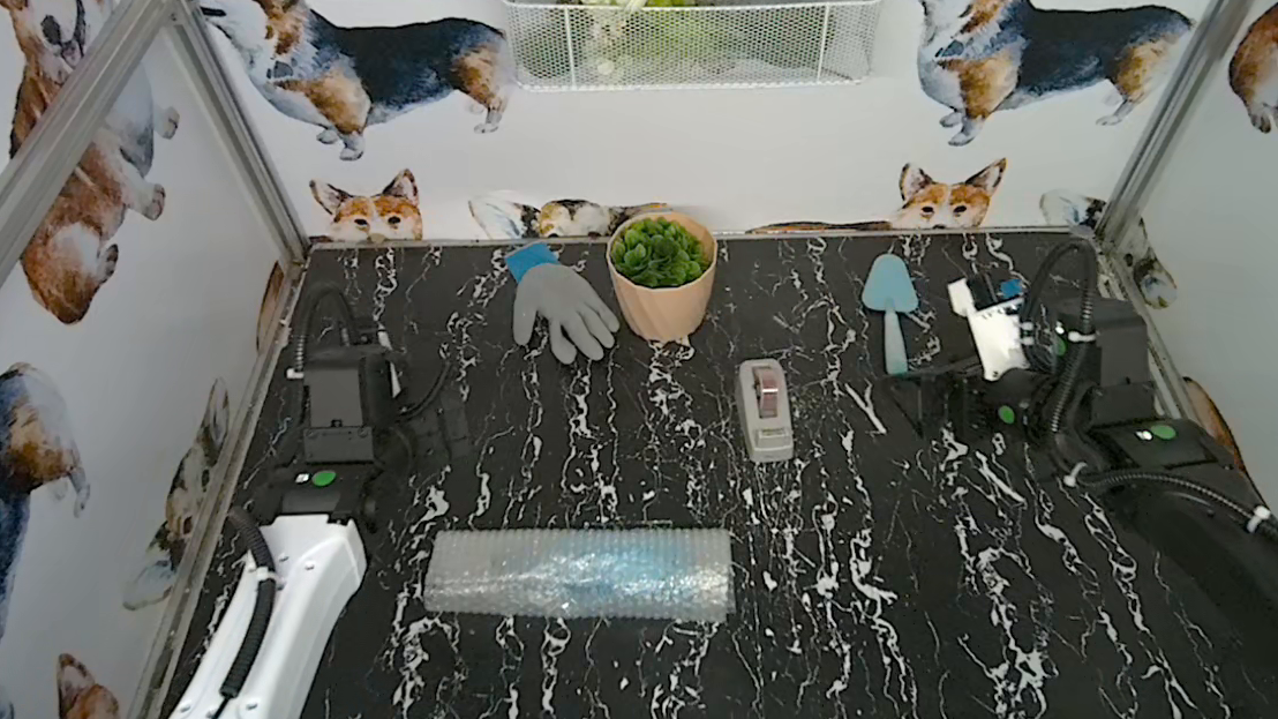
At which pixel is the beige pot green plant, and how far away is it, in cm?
(662, 270), 104.9 cm
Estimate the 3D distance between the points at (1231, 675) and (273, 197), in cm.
125.5
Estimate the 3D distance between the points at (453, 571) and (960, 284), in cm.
55.2
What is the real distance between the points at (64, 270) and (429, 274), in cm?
47.5
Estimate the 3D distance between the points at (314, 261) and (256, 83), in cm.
28.0
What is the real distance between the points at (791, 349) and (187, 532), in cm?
75.3
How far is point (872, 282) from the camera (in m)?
1.176
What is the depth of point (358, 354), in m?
0.635
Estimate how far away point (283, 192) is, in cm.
118.9
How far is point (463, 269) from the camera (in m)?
1.210
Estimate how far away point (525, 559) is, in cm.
86.1
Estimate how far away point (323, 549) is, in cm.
53.9
